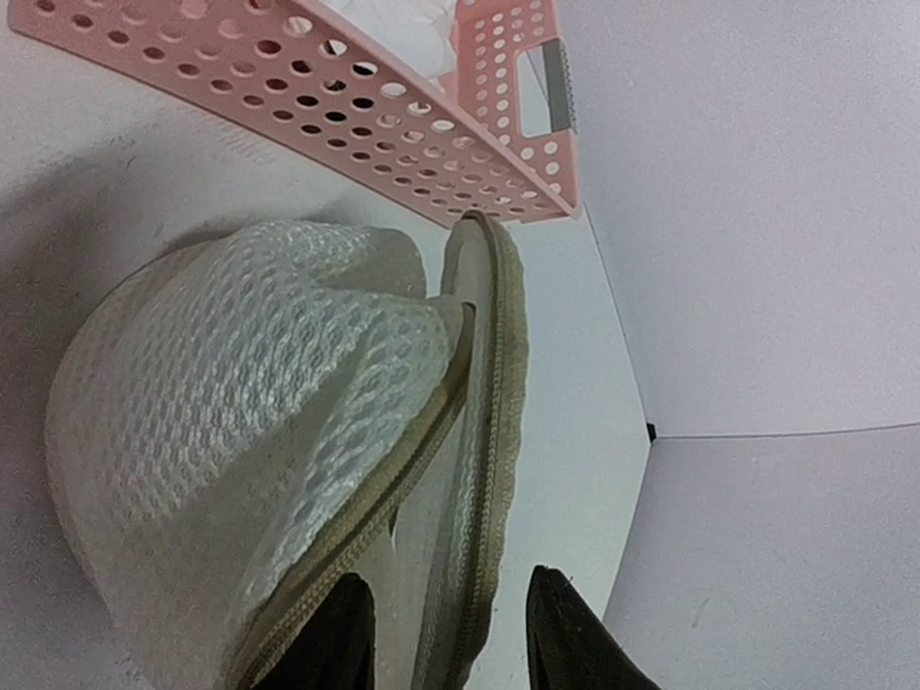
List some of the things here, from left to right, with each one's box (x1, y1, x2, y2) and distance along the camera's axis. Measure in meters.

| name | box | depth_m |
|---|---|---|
| pink plastic basket | [9, 0, 579, 226] | 0.147 |
| white mesh laundry bag | [46, 214, 526, 690] | 0.081 |
| white plastic bag | [322, 0, 456, 80] | 0.234 |

